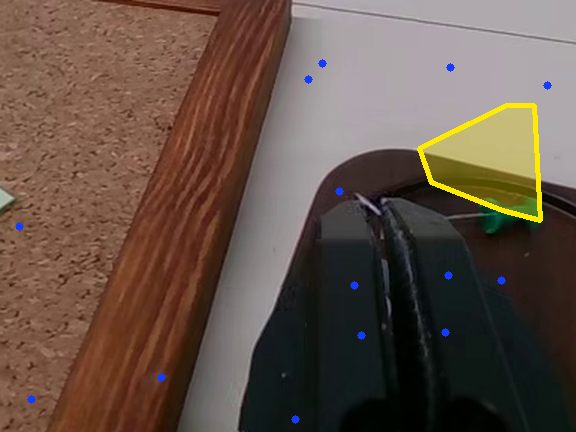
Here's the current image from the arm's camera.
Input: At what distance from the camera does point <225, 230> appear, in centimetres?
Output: 13.2cm
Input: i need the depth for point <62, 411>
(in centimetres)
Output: 10.3cm
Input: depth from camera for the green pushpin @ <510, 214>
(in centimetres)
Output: 13.5cm
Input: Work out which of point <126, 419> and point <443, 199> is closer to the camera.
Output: point <126, 419>
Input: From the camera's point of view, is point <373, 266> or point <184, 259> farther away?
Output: point <184, 259>
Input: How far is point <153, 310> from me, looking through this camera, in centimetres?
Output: 11.3cm
